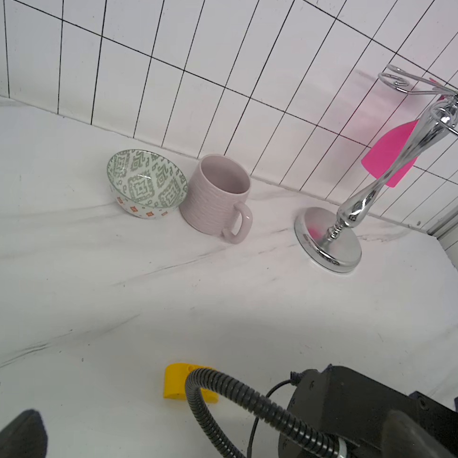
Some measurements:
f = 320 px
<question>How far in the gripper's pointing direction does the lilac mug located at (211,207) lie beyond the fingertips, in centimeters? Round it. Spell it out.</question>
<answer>Thirty-nine centimetres.</answer>
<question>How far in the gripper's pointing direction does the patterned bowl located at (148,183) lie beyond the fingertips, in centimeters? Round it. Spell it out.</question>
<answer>Forty-two centimetres.</answer>
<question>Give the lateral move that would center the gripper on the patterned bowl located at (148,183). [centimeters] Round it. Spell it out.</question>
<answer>Left by ten centimetres.</answer>
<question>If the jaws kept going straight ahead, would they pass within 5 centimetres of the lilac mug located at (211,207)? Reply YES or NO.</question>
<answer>NO.</answer>
